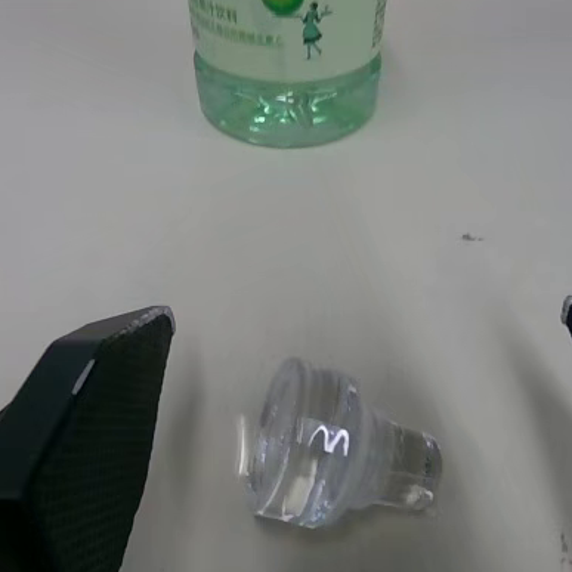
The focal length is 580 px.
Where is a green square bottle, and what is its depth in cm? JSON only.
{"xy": [286, 0], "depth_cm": 15.3}
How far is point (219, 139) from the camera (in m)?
0.188
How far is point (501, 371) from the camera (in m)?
0.128
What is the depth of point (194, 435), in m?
0.116
